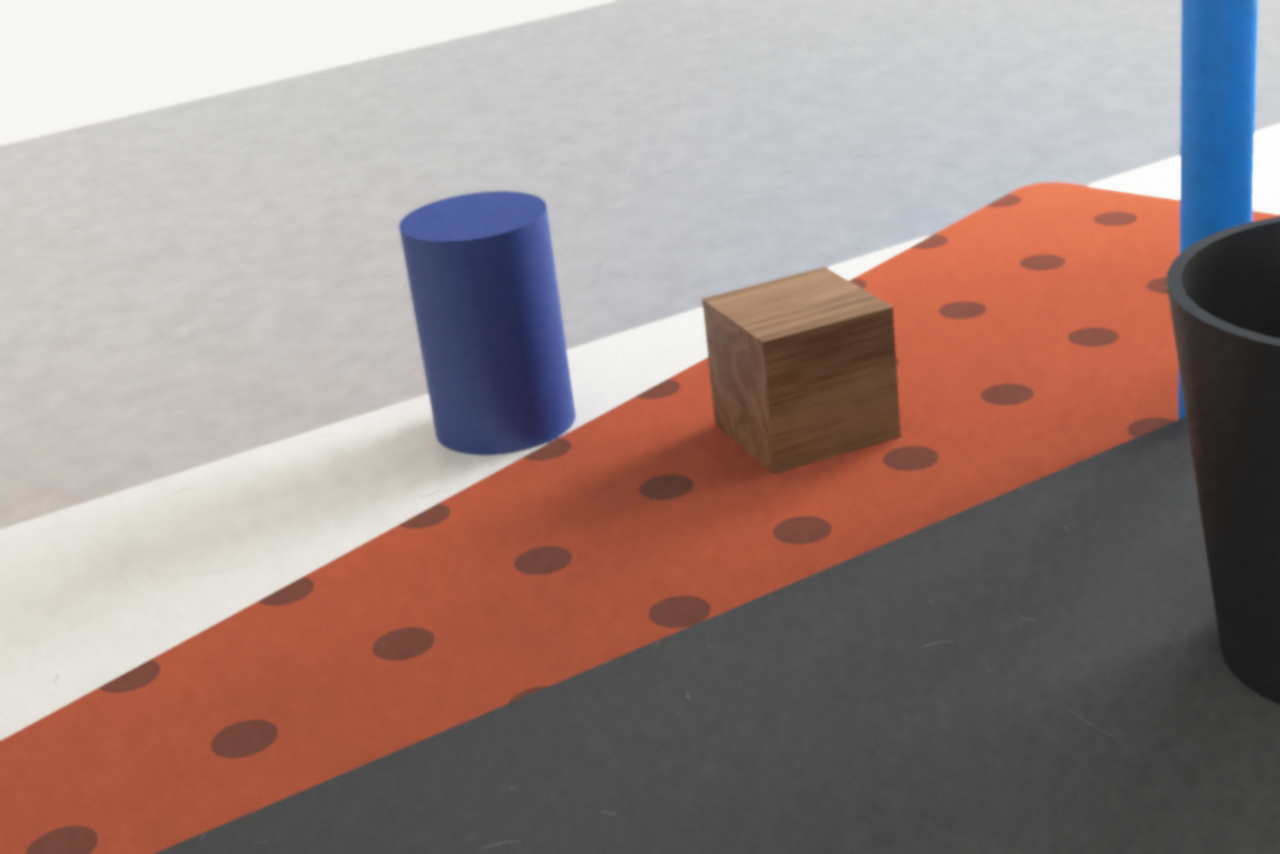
[INFO] the point at 381,768 z distance from camera (cm): 42
[INFO] the point at 805,135 z distance from camera (cm): 399
[INFO] the block at 802,368 z distance from camera (cm): 54
[INFO] the point at 373,328 z distance from camera (cm): 325
[INFO] the point at 1154,434 z distance from camera (cm): 53
[INFO] the cylinder at 489,321 z distance from camera (cm): 57
